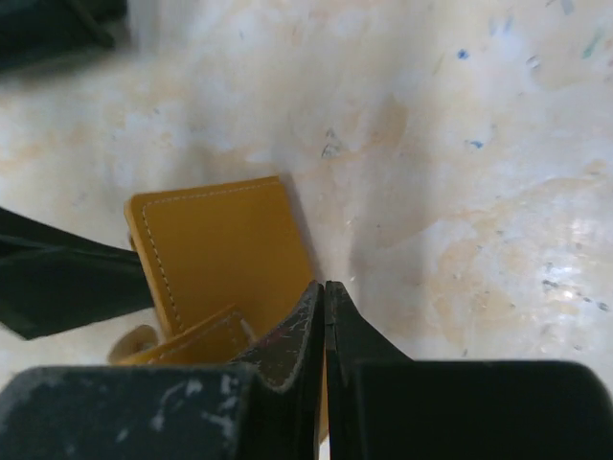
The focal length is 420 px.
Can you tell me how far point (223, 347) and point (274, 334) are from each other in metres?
0.046

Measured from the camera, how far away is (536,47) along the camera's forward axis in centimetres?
14.5

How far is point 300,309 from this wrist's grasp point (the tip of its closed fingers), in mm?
37

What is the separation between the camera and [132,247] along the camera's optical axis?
215 mm

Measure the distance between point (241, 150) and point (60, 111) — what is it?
0.353ft

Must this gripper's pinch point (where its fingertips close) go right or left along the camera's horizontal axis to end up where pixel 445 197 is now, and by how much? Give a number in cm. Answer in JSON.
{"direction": "right", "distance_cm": 4.8}

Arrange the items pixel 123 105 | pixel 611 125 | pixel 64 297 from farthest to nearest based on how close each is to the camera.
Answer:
pixel 123 105, pixel 64 297, pixel 611 125

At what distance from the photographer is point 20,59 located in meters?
0.186

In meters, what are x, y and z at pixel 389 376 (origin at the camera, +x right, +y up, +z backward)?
(0.007, -0.012, -0.033)

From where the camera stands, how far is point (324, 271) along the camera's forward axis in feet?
0.604

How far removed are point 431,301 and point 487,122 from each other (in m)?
0.075

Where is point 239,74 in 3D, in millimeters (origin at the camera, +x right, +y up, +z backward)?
(-29, 69, -187)

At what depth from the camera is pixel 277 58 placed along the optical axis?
18.1 cm

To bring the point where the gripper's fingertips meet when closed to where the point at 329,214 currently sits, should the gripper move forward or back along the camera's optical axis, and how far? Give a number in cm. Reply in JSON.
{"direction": "forward", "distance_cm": 3.2}

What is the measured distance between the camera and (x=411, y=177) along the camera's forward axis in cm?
16.6

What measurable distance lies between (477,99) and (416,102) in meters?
0.023

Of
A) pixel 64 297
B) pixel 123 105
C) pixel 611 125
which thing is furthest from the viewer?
pixel 123 105

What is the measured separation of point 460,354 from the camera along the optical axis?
0.549 ft

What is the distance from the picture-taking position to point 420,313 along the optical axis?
0.171 meters

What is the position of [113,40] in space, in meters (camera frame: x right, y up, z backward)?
(-0.080, 0.079, -0.179)

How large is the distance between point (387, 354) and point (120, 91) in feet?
0.629

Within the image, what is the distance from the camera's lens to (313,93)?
0.177 m

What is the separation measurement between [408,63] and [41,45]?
0.151 meters

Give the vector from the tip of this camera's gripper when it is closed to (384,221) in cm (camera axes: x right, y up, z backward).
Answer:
(2.5, 2.5, -2.3)

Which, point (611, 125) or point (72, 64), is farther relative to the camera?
point (72, 64)

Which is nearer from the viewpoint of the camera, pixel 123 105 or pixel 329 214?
pixel 329 214

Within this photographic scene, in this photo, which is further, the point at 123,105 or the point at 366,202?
the point at 123,105
